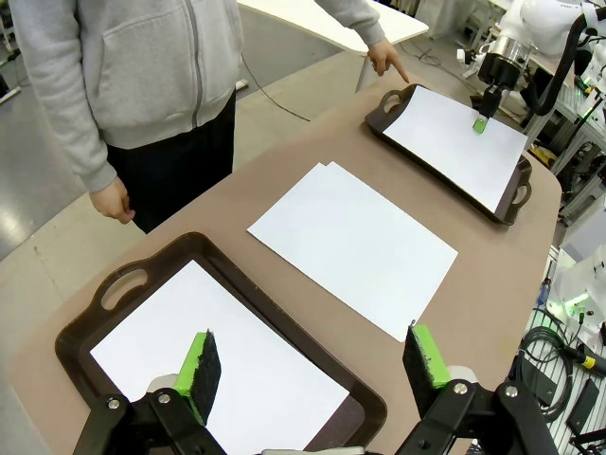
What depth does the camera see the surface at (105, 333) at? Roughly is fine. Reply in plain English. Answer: Its depth is about 16 inches.
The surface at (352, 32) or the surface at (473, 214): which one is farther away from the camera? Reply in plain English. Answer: The surface at (352, 32), by depth.
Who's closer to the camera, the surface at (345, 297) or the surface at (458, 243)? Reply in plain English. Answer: The surface at (345, 297) is nearer the lens.
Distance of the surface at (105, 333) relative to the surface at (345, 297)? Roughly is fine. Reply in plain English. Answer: The distance is about 14 inches.
